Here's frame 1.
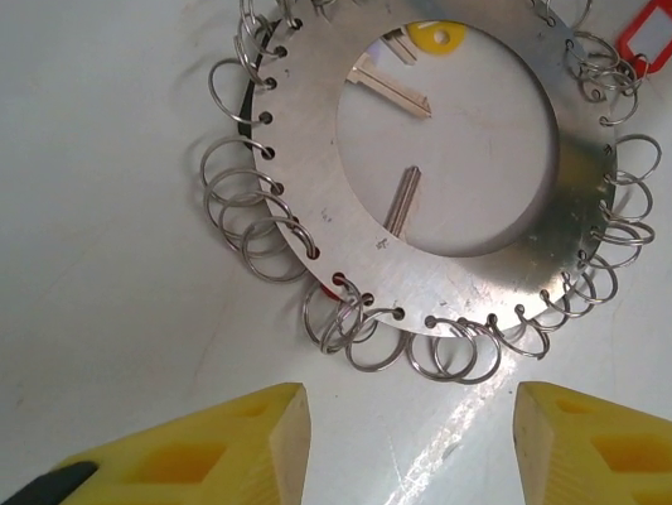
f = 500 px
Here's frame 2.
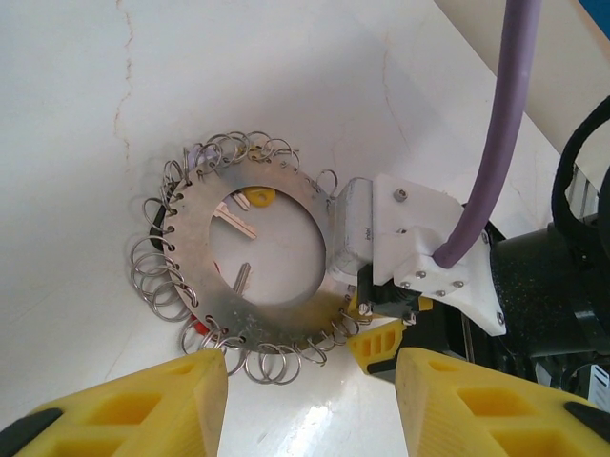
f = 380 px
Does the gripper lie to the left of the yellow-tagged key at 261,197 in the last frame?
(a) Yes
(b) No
b
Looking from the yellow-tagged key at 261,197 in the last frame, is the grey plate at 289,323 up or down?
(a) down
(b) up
a
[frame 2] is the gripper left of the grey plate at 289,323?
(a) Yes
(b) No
b
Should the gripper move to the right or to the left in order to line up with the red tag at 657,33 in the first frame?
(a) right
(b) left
a
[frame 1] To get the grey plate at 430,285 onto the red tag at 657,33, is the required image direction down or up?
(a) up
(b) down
a
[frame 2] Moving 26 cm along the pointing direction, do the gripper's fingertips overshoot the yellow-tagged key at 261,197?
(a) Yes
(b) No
a
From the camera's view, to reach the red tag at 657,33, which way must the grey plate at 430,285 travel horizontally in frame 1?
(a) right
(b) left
a
